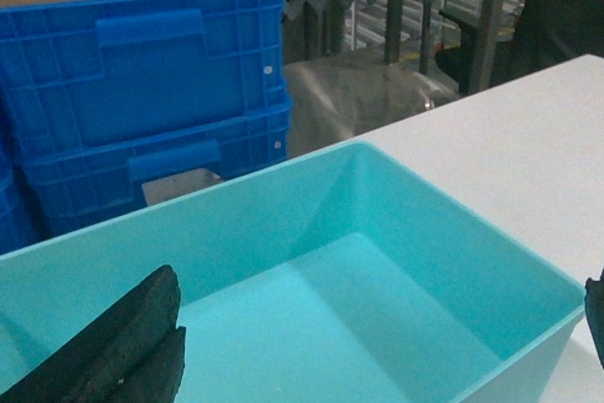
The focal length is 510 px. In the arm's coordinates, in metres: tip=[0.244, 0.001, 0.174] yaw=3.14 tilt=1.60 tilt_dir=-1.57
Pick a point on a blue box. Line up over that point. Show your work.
Blue box: pixel (357, 311)
Where the gripper would land: below the picture
Error right in the picture ≈ 0.000 m
Error up in the picture ≈ 0.223 m
Picture right, in the arm's axes = (cos(yaw), sin(yaw)) = (cos(3.14), sin(3.14)) = (-1.000, 0.002)
Picture up, in the arm's axes = (-sin(yaw), cos(yaw)) = (-0.002, -1.000)
Move = error right × picture right + error up × picture up = 0.000 × (-1.000, 0.002) + 0.223 × (-0.002, -1.000) = (0.000, -0.223) m
Goal = tip + move = (0.244, 0.001) + (0.000, -0.223) = (0.244, -0.222) m
Distance to move = √(0.000² + (-0.223)²) = 0.223 m
Lined up before the move (within 0.02 m)? 0.223 ≥ 0.02, so no
